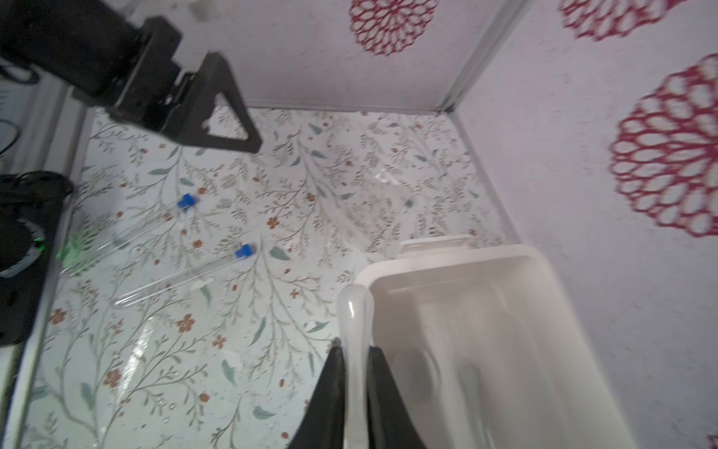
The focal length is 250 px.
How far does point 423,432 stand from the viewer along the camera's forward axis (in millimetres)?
328

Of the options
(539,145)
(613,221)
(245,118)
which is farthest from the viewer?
(539,145)

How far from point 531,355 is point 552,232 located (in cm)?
28.9

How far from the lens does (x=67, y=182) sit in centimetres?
33.3

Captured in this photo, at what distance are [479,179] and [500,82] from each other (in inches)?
8.00

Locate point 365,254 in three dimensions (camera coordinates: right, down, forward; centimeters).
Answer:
(1.5, 5.7, 41.3)

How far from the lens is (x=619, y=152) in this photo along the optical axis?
0.385 meters

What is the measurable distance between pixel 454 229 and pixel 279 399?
0.385 m

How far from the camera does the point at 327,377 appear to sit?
7.6 cm

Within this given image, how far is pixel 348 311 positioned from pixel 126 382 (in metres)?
0.329

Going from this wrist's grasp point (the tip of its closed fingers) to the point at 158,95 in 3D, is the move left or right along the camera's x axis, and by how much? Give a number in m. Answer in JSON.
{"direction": "left", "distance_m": 0.130}

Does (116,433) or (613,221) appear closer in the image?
(116,433)

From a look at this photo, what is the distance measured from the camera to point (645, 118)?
1.171 ft

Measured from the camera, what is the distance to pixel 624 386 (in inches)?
15.97

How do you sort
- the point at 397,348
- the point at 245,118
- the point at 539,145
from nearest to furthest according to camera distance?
the point at 245,118 < the point at 397,348 < the point at 539,145

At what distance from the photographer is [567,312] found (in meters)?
0.256

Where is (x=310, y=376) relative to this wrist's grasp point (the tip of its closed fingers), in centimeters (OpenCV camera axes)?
(-5.8, 13.9, 22.6)

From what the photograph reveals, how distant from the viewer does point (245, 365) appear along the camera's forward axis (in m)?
0.307

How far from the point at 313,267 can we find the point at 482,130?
1.679ft

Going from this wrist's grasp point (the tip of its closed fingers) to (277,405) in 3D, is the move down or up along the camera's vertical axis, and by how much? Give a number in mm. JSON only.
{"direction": "down", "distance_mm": 159}

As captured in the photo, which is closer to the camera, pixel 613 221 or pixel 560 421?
pixel 560 421

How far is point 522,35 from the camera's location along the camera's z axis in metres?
0.503

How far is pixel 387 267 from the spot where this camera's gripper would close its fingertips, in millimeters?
135

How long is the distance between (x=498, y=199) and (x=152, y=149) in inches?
26.17

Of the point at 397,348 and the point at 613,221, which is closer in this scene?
the point at 397,348

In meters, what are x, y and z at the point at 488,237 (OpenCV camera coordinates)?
(0.264, 0.037, 0.502)

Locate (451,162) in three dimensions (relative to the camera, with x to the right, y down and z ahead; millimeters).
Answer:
(214, -116, 567)
